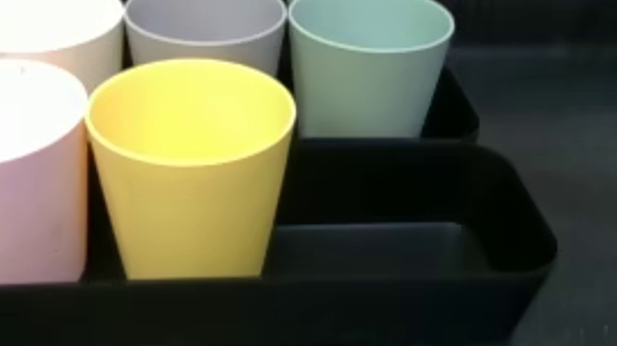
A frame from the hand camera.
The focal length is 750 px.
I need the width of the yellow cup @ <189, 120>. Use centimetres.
Approx. 6.3 cm
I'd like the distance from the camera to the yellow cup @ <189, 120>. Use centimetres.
Approx. 30.0 cm
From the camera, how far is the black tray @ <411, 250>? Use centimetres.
Approx. 33.5 cm
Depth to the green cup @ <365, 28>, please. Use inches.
Approx. 14.5 in
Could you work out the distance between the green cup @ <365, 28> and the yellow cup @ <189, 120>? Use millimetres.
Approx. 116 mm
